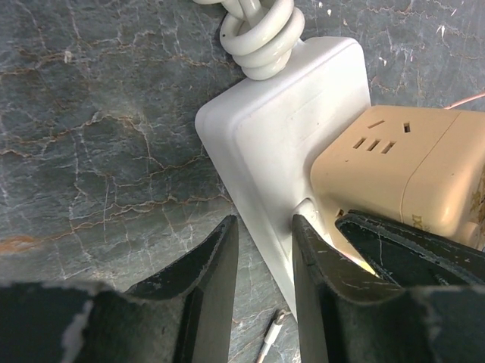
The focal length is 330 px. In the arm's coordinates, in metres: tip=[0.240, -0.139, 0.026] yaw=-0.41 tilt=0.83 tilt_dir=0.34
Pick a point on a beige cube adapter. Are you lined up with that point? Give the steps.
Beige cube adapter: pixel (410, 168)
Where the gripper would land if lowered straight down: (263, 223)
Error right in the picture ~ 0.024 m
Error up in the picture ~ 0.035 m
Picture right, in the arm's axes = (cos(yaw), sin(yaw)) = (cos(-0.41), sin(-0.41)) = (0.917, -0.399)
Picture up, in the arm's axes = (-sin(yaw), cos(yaw)) = (0.399, 0.917)
Move = error right * picture right + error up * picture up = 0.024 * (0.917, -0.399) + 0.035 * (0.399, 0.917) = (0.036, 0.023) m
Goal = tip + move = (0.240, -0.139) + (0.036, 0.023) = (0.276, -0.116) m
Length of the move = sqrt(0.036**2 + 0.023**2) = 0.043 m
Lined up (within 0.02 m)? 0.043 >= 0.02, so no
